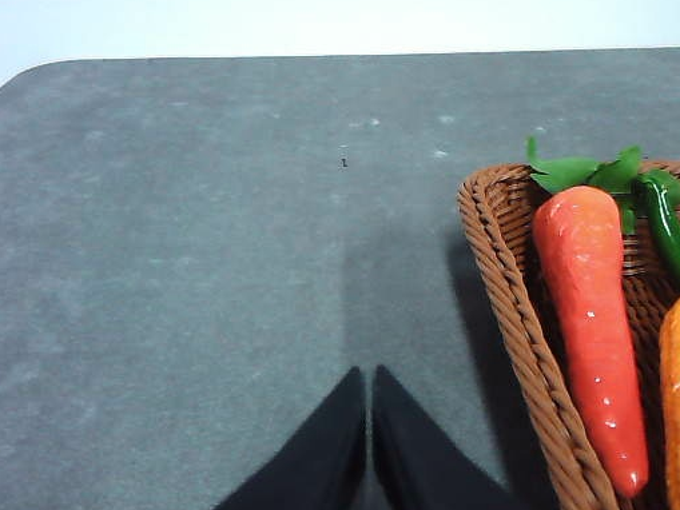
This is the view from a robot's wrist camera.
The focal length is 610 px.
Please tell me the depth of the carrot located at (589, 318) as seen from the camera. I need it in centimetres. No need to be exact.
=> Its depth is about 25 centimetres.
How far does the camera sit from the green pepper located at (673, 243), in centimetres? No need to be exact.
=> Roughly 29 centimetres.
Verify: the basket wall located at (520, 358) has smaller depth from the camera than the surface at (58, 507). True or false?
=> true
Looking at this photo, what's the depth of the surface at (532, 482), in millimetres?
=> Close to 238 millimetres.
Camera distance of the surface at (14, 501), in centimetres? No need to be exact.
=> Around 24 centimetres.
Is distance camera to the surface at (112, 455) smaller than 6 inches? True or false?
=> false
